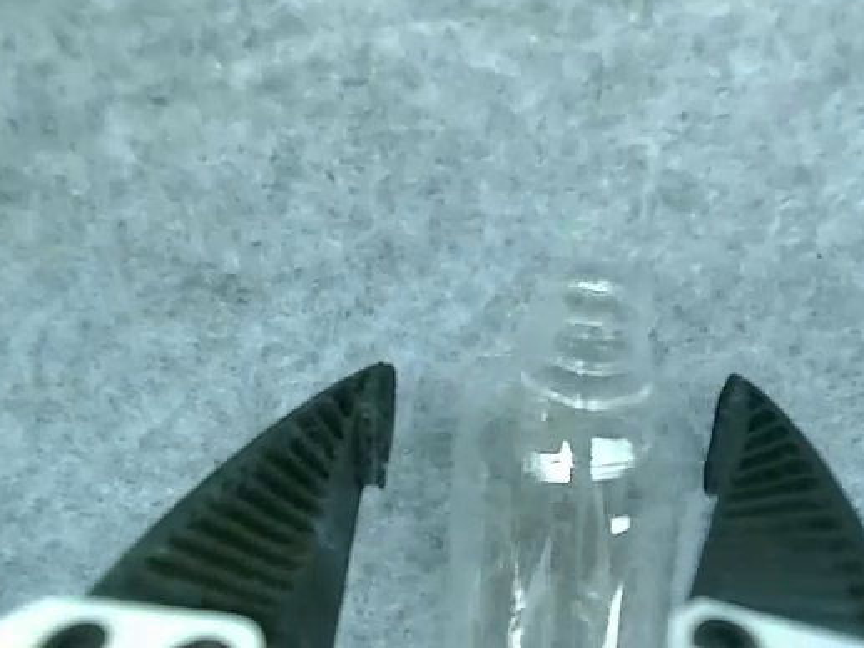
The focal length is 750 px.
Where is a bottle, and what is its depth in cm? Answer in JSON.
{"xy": [572, 468], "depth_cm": 13.8}
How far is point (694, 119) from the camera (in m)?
0.12
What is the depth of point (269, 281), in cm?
13.4
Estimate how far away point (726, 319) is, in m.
0.14
